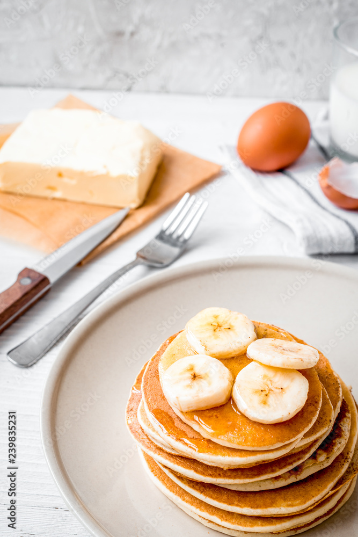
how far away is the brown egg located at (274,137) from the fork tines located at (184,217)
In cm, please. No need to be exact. 9cm
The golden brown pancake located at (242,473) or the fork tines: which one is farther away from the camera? the fork tines
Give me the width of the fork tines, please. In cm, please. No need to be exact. 2cm
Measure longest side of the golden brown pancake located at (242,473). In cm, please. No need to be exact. 9cm
